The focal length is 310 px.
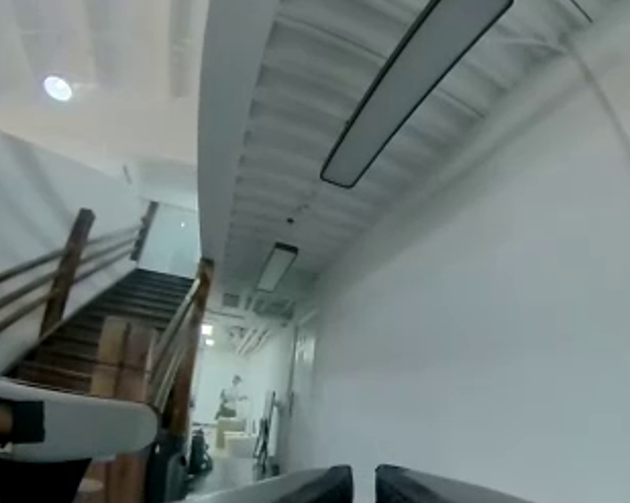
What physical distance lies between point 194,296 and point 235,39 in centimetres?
240.9

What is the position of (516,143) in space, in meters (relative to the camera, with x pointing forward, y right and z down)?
(1.229, 0.905, -0.537)

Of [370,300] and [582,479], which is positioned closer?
[582,479]

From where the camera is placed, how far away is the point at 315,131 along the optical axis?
6.351 feet

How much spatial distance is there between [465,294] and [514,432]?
65.4 cm

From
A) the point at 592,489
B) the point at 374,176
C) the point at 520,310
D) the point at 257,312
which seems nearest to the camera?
the point at 592,489

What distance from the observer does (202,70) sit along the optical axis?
1.465 metres

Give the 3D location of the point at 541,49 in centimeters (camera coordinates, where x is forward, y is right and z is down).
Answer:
(114.6, 102.6, -103.2)

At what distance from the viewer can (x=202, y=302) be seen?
125.17 inches

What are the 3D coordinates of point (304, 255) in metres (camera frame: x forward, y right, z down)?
(3.499, -0.117, 0.043)

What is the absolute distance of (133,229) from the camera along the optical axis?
396.3 cm

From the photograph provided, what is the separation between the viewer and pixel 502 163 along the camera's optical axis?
1289 mm

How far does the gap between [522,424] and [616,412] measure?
0.335 meters

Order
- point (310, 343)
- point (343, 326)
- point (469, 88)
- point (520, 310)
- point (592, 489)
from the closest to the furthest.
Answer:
point (592, 489) < point (520, 310) < point (469, 88) < point (343, 326) < point (310, 343)

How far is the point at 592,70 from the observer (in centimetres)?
88.0

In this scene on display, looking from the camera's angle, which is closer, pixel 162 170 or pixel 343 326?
pixel 343 326

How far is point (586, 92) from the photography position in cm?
89.6

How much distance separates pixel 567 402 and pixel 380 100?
1.299 meters

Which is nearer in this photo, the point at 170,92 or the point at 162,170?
the point at 170,92

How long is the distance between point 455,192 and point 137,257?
3.762 meters

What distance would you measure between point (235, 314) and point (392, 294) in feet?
9.821

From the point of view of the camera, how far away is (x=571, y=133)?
93.6cm

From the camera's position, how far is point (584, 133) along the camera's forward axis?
0.877 metres
